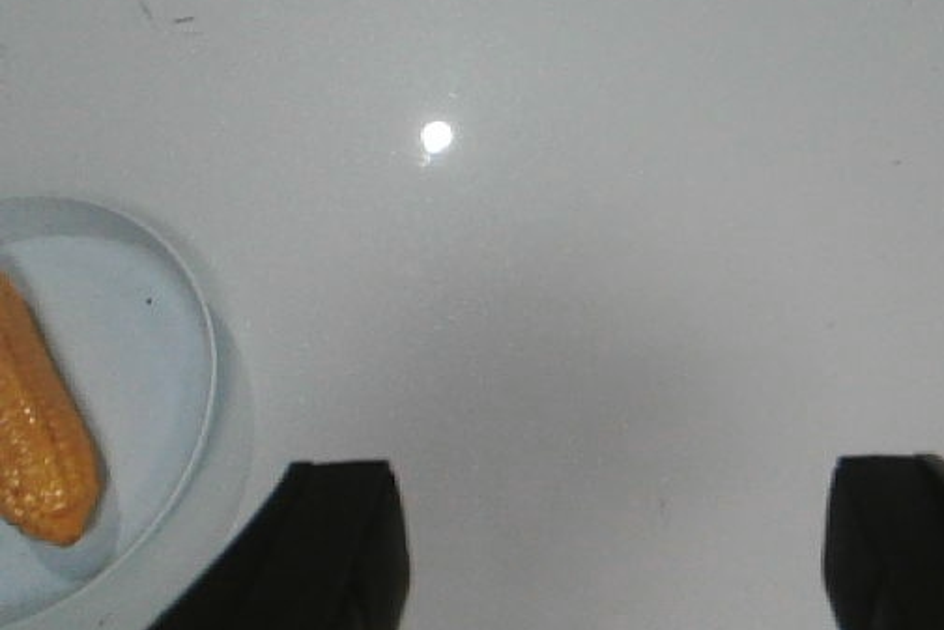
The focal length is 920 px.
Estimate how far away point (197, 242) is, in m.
0.419
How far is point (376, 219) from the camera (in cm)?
41.9
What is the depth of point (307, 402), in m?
0.391
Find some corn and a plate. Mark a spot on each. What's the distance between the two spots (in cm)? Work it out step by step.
Corn: pixel (47, 451), depth ≈ 35.6 cm
Plate: pixel (118, 305), depth ≈ 40.8 cm
Difference across the image ≈ 5.4 cm
Depth difference = 40.8 - 35.6 = 5.2 cm
Total distance = sqrt(difference across the image^2 + depth difference^2) = sqrt(5.4^2 + 5.2^2) = 7.5 cm
